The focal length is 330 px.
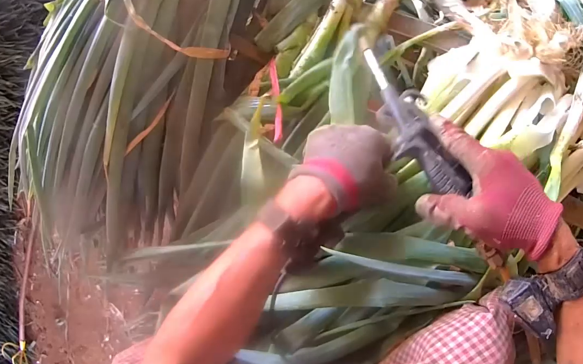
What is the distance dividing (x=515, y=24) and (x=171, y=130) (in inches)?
21.27

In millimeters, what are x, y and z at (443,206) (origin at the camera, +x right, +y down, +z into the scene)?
(130, 23, 265)

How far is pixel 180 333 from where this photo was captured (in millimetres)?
252

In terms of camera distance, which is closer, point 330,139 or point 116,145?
point 330,139

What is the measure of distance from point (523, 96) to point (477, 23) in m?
0.128

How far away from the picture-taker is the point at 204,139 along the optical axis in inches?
18.31

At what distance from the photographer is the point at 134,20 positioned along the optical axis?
37.8 cm

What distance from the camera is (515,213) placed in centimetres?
21.9

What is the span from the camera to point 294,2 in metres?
0.454

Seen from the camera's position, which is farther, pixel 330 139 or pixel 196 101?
pixel 196 101

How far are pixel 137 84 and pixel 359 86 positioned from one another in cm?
31.0

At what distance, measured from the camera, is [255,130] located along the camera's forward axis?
398mm

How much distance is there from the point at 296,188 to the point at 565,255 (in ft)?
0.802

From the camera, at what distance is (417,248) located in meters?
0.325

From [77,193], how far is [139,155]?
119 mm

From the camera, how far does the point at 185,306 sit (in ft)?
0.881

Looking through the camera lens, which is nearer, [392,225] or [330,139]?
[330,139]

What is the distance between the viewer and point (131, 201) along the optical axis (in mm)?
475

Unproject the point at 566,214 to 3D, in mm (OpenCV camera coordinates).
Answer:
(423, 62, 385)

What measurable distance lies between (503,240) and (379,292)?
0.134 m

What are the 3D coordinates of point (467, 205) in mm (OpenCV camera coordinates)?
(143, 22, 245)
